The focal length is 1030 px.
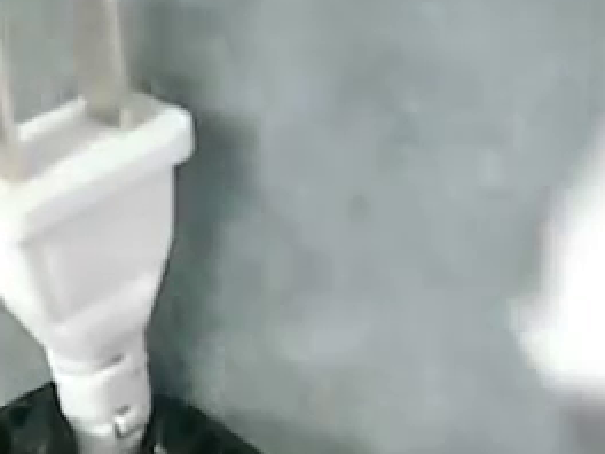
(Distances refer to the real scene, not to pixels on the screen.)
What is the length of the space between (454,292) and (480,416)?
0.053 feet

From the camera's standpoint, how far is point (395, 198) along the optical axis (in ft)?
0.36

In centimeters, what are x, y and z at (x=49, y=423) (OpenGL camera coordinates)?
(-2.8, -2.2, -11.1)

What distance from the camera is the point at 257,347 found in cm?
11.9

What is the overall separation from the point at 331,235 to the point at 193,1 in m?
0.03

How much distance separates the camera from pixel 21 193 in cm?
9.3

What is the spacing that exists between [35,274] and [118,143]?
1.5 centimetres

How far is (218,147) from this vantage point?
0.11 metres

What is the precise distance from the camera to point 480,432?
4.71 inches

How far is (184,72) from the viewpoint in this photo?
0.11 metres

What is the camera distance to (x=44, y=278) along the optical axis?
0.10m

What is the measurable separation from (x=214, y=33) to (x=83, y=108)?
0.050 ft

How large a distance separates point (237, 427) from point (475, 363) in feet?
0.10

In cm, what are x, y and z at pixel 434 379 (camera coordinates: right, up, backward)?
(1.5, -1.7, -11.7)

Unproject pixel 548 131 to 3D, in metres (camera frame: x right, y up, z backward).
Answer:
(0.023, 0.009, -0.103)

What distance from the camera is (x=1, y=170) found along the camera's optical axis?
9.5 cm

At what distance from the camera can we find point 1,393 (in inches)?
5.05
